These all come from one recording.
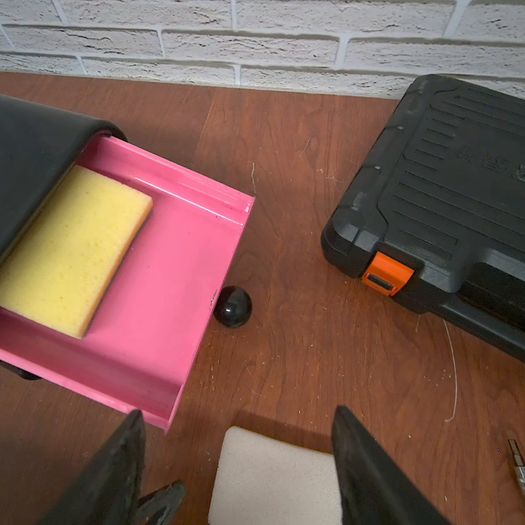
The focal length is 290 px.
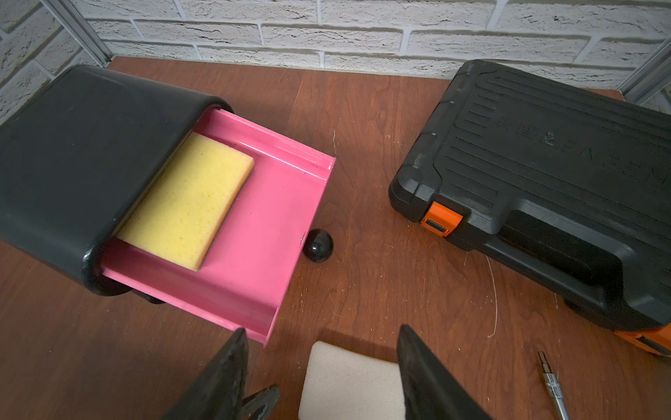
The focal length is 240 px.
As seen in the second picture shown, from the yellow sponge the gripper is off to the right.
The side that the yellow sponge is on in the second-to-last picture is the left.
